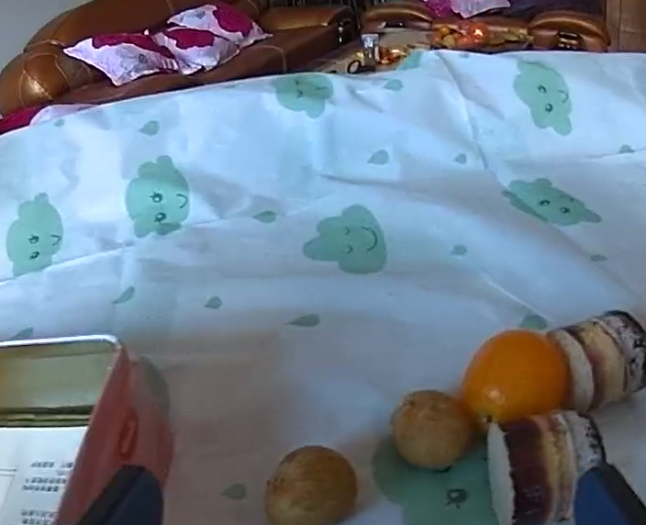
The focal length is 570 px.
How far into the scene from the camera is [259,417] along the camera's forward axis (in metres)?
0.204

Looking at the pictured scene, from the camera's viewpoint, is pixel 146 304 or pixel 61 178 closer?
pixel 146 304

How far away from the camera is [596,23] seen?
9.591 ft

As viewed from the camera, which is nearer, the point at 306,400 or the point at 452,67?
the point at 306,400

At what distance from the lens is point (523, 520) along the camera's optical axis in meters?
0.136

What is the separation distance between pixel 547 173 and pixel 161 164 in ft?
0.847

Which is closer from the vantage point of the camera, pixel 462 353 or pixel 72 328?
pixel 462 353

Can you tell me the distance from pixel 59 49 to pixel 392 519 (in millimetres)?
2692

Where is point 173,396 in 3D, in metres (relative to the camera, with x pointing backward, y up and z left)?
(-0.217, -0.053, 0.061)

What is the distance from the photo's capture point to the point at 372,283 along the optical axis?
26.8cm

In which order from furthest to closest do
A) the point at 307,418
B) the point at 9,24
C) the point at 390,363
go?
the point at 9,24, the point at 390,363, the point at 307,418

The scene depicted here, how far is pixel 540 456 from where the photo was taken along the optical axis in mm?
138

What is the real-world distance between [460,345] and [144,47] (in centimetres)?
251.8

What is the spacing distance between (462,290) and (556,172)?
0.154 meters

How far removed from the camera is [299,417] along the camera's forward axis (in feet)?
0.661

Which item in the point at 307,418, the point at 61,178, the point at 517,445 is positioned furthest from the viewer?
the point at 61,178

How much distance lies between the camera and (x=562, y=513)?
13.6cm

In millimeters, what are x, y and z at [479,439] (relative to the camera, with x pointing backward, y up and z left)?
(-170, -57, -50)

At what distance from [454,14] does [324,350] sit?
3.421 m

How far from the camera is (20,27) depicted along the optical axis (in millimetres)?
2345

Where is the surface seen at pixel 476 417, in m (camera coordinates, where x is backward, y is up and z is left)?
(-0.171, -0.049, -0.049)

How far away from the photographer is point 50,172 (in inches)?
14.40

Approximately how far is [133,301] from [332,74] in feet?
0.733
